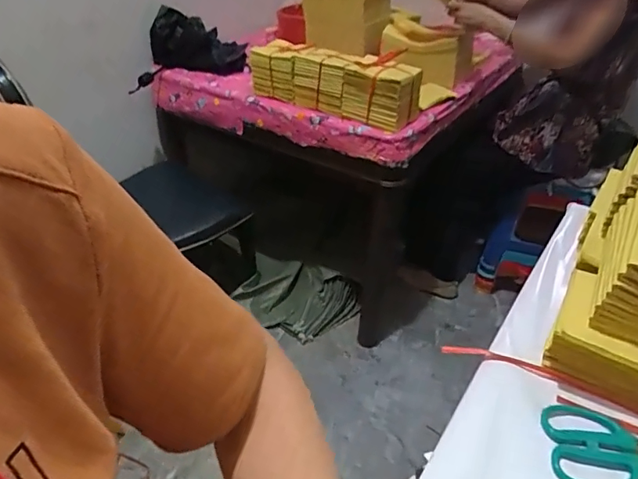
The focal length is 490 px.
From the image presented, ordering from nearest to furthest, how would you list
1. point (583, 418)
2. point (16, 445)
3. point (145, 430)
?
point (16, 445) → point (145, 430) → point (583, 418)

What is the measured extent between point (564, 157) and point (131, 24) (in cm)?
152.1

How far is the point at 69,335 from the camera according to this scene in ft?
0.604

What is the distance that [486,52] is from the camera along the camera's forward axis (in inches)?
72.31

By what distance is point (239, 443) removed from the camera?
0.289m

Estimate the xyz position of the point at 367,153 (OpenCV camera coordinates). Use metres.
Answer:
(0.128, -0.231, 1.314)

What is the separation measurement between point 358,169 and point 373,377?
28.31 inches

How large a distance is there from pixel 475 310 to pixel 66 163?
1.923m

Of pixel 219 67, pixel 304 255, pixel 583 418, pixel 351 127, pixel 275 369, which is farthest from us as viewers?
pixel 304 255

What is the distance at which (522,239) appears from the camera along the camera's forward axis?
196.3 centimetres

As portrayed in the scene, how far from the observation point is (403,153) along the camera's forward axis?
1307mm

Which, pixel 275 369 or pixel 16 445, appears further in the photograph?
pixel 275 369

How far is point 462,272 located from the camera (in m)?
2.243

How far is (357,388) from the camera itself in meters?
1.644

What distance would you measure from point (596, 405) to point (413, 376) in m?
1.145

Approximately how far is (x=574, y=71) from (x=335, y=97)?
0.721 metres

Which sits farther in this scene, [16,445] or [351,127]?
[351,127]

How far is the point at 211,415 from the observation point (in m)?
0.266

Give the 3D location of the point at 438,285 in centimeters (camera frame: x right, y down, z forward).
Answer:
(48.2, 18.3, 203.5)

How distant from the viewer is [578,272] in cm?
60.2

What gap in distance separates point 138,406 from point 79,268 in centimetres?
10.6

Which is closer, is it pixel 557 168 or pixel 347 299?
pixel 557 168

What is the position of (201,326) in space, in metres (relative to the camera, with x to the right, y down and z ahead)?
(-0.063, 0.046, 0.261)
